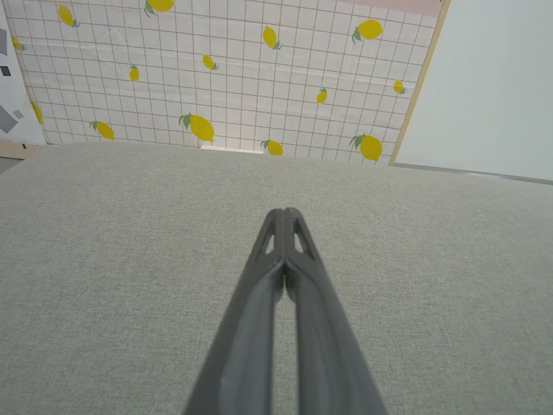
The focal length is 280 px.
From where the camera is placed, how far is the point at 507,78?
0.99 metres

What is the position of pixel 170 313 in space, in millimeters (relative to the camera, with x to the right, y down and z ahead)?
(-83, 83, 222)

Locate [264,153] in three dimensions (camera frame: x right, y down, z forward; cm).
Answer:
(-4.3, -19.8, 100.8)

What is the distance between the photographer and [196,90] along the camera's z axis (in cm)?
88.9

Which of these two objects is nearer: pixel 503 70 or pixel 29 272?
pixel 29 272

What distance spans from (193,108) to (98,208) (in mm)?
700

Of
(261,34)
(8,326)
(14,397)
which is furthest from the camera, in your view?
(261,34)

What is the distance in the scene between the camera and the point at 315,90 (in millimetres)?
881

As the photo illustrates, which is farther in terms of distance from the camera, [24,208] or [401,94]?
[401,94]

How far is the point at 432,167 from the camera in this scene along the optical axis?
1211mm

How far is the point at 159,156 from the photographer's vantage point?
0.44m

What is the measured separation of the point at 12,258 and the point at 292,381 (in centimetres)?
26.5

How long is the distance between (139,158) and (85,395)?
12.92 inches

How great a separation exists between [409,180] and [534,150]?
1.16 metres

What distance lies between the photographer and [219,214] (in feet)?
1.06

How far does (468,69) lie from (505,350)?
3.612ft

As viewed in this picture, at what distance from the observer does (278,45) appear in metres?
0.81

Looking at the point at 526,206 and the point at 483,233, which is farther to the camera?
the point at 526,206

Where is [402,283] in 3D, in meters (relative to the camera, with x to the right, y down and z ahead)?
(0.116, 0.070, 0.262)

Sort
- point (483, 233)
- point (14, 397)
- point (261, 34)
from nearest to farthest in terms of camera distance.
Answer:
point (14, 397), point (483, 233), point (261, 34)

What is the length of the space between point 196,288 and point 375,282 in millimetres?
160

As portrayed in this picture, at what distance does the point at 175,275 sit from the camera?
0.822ft

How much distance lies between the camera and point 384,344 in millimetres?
216
